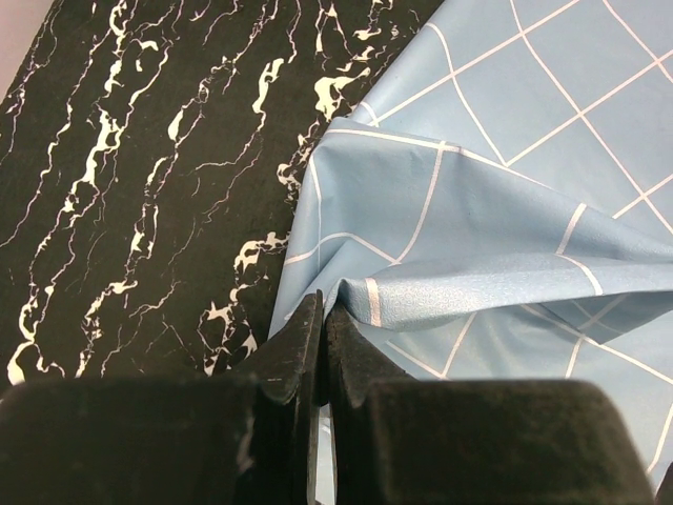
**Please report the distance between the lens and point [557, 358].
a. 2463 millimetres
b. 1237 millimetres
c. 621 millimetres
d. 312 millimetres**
d

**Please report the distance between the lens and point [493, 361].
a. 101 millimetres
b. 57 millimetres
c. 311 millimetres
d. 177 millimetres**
c

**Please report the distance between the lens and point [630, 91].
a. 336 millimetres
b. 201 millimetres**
a

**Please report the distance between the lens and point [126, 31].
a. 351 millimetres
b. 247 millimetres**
a

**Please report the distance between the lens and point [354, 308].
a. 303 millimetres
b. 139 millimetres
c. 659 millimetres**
b

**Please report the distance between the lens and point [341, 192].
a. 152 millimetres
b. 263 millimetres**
b

